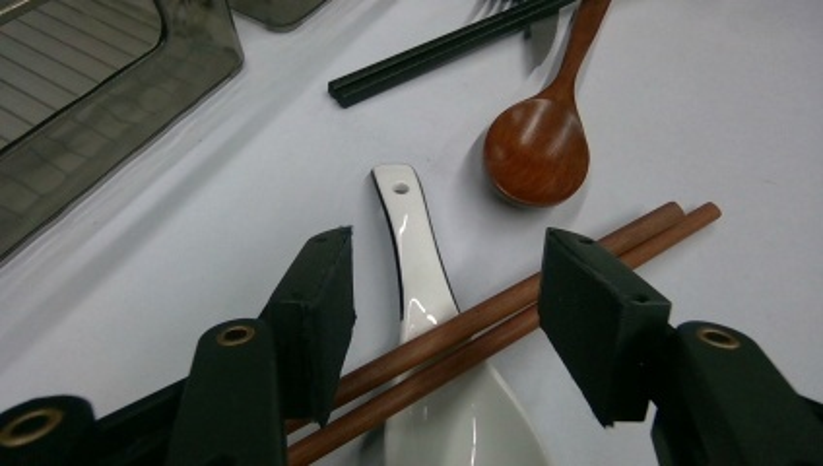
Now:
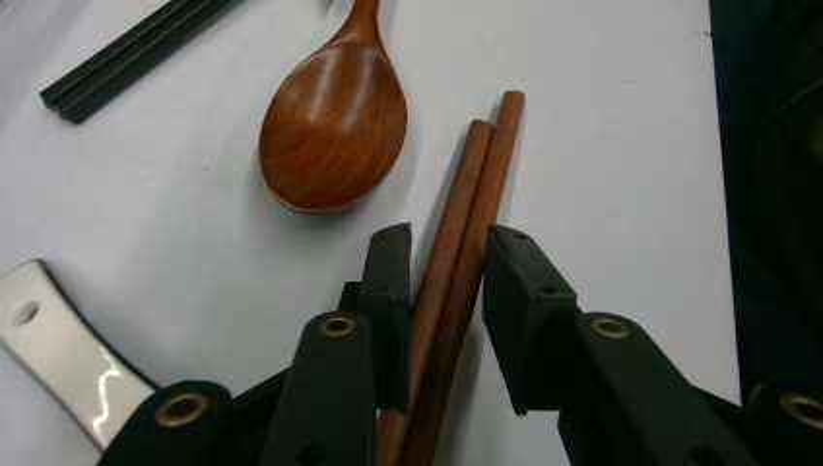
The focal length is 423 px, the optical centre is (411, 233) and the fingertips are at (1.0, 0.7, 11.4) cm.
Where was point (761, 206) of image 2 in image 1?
out of view
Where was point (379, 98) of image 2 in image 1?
[568, 143]
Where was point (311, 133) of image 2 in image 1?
[517, 152]
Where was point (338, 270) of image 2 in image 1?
[517, 253]
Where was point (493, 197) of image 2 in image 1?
[650, 253]
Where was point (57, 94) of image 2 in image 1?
[340, 85]
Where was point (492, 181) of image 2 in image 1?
[655, 244]
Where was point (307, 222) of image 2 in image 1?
[497, 214]
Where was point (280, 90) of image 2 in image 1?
[500, 117]
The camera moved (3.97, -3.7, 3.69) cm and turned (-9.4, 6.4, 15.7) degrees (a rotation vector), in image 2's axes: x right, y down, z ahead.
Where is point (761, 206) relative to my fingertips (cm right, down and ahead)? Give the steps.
In image 1: out of view, so can't triangulate
Depth by eye ≈ 20.4 cm
Right of the camera ≈ 17.1 cm
Down from the camera ≈ -1.3 cm
From the fingertips = (right, down, depth) - fingertips = (17.1, -1.3, 20.4) - (1.0, 0.7, 11.4) = (16.1, -2.0, 9.0) cm
Would closing now pinch that exact spot? no
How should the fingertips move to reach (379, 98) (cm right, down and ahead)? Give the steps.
In image 1: (568, 143)
Lens distortion: small
Corrected for the turn = (568, 143) rotated by (9.4, -6.4, -15.7) degrees = (484, 37)
Disparity in x = 484 - 379 = 105 px
Pixels from centre = 484 - 411 = 73 px
Depth = (focal length · move right - pixels from centre · move ahead) / disparity = (423 · 3.97 - 73 · 3.69) / 105 = (1679.31 - 269.37) / 105 = 1409.94 / 105 = 13.4 cm
Right of the camera = (x - centre x) · depth / focal length = (379 - 411) · 13.4 / 423 = -1.0 cm
Down from the camera = (y - centre y) · depth / focal length = (98 - 233) · 13.4 / 423 = -4.3 cm
From the fingertips = (right, down, depth) - fingertips = (-1.0, -4.3, 13.4) - (1.0, 0.7, 11.4) = (-2.0, -5.0, 2.0) cm
Would closing now pinch that exact spot? no
